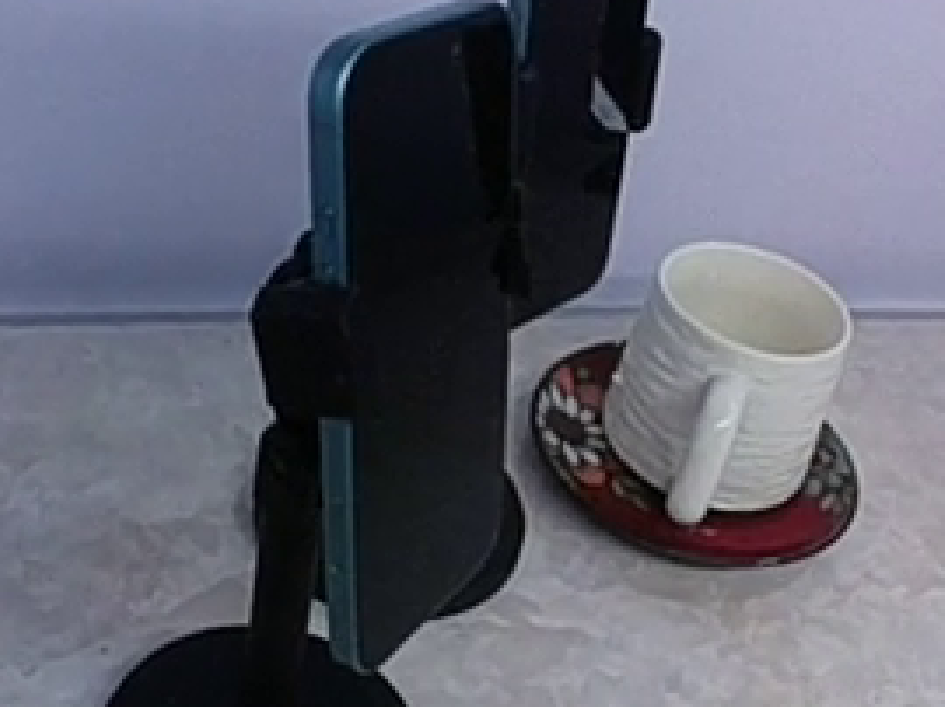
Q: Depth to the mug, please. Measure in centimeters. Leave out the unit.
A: 48.5
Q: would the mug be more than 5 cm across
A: Yes.
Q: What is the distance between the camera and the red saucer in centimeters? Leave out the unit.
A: 53.7
